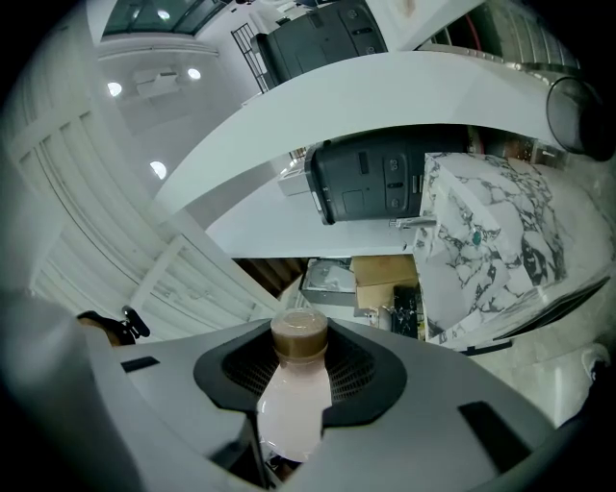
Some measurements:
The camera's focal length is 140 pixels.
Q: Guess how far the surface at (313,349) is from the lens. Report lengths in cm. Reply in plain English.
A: 8.1 centimeters.
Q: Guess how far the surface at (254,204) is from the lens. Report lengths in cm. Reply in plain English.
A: 256.4 centimeters.
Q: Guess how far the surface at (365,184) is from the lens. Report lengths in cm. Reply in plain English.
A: 76.4 centimeters.
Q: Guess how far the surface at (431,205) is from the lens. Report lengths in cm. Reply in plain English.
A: 42.0 centimeters.
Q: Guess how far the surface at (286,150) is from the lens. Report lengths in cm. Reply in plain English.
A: 45.2 centimeters.
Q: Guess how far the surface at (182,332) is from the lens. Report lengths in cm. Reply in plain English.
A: 130.1 centimeters.
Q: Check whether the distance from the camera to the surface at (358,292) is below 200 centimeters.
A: Yes
